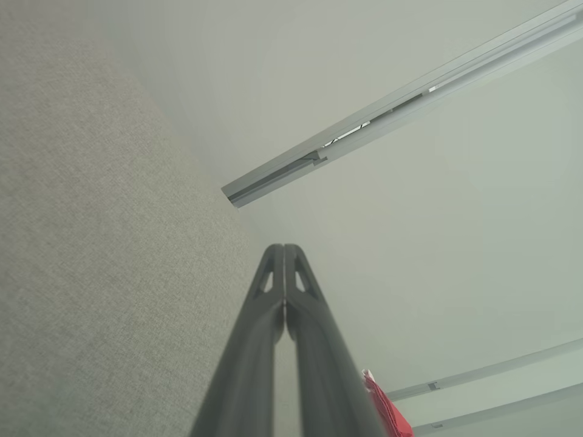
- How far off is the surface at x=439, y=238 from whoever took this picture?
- approx. 809 millimetres
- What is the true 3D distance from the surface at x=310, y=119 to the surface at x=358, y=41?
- approx. 172 millimetres
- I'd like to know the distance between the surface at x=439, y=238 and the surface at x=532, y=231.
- approx. 247 millimetres
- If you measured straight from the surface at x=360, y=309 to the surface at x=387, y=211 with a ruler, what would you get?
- approx. 351 millimetres
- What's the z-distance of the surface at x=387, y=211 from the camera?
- approx. 775 millimetres
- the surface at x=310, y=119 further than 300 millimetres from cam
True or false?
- true
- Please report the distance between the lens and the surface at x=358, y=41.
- approx. 584 millimetres
